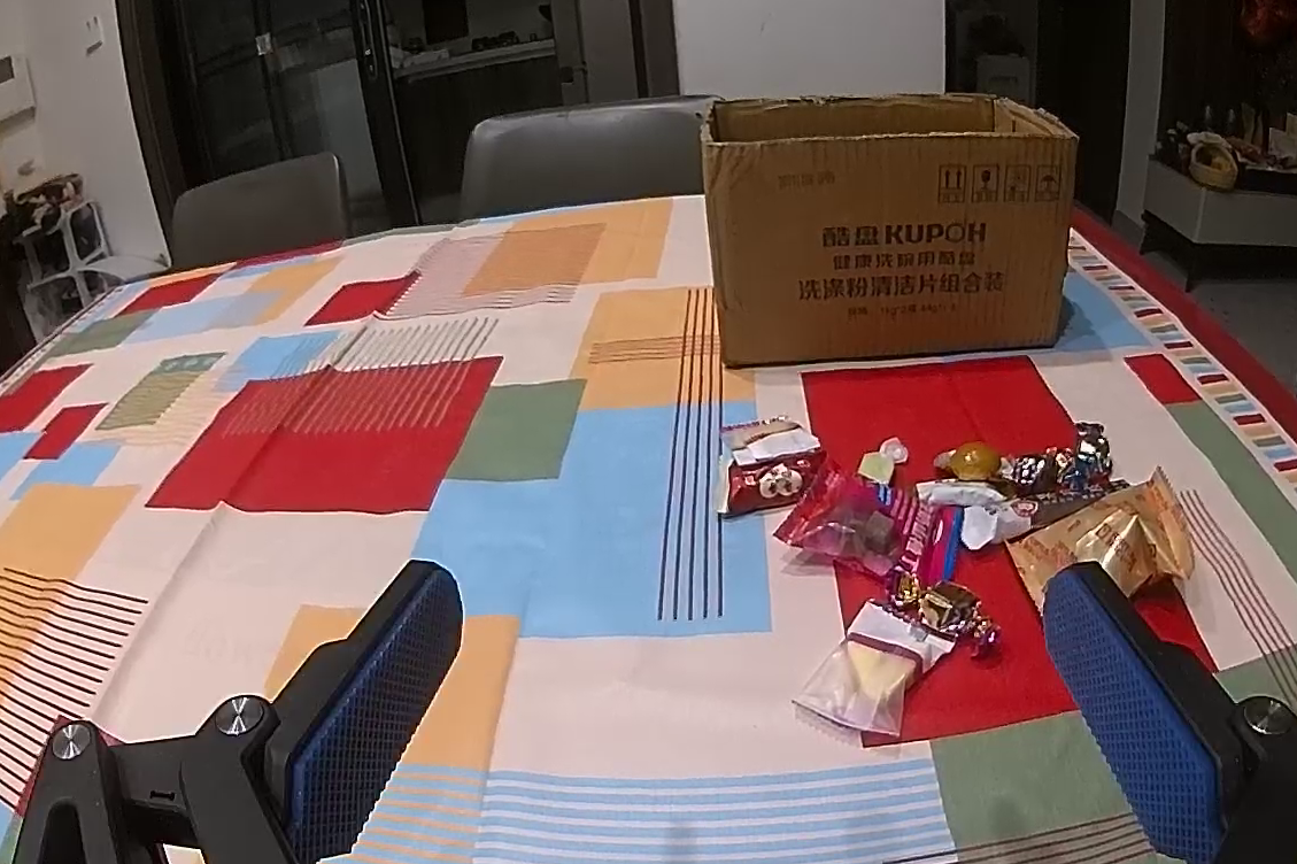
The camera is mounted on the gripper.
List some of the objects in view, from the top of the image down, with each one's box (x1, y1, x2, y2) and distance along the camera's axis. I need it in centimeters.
- cardboard box: [703, 94, 1078, 367]; 41.9 cm
- gray chair: [462, 95, 713, 219]; 86.8 cm
- gray chair: [169, 153, 349, 270]; 84.4 cm
- red snack packet: [717, 419, 826, 516]; 35.7 cm
- gold wrapped candy: [936, 441, 1002, 481]; 35.4 cm
- red snack packet: [775, 463, 934, 578]; 30.8 cm
- gold wrapped candy: [1008, 469, 1194, 609]; 26.3 cm
- clear plastic snack packet: [794, 602, 954, 736]; 25.0 cm

